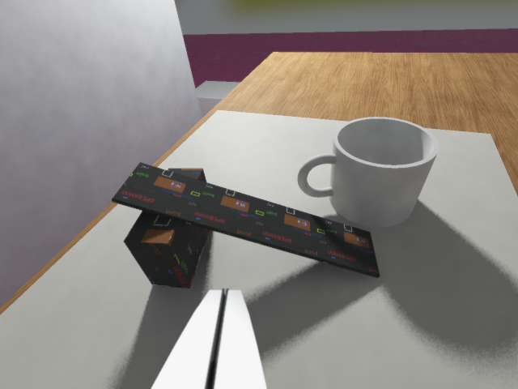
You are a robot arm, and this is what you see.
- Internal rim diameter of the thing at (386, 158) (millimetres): 84 millimeters
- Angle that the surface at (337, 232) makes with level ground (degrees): 21°
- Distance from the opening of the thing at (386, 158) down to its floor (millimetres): 69 millimeters
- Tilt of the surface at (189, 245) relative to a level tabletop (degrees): 90°
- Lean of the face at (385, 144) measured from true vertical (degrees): 1°
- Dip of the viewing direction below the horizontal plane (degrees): 41°
